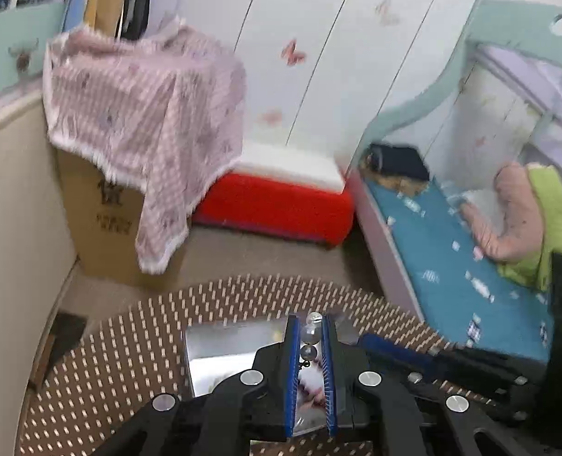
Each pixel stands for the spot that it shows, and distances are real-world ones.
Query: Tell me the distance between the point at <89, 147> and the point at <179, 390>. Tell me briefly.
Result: They're about 73.1cm apart.
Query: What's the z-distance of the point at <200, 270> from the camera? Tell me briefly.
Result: Its depth is about 122.6cm.
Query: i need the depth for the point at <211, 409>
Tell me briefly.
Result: Around 6.2cm.
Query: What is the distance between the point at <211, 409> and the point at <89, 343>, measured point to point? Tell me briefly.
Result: Looks like 23.6cm.
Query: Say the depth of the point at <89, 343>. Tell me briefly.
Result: The camera is 21.4cm from the point at <89, 343>.
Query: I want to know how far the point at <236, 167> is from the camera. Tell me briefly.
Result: 123.4cm.
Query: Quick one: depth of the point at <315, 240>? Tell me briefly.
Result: Close to 147.8cm.
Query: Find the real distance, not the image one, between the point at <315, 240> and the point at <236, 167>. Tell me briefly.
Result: Looks like 56.4cm.
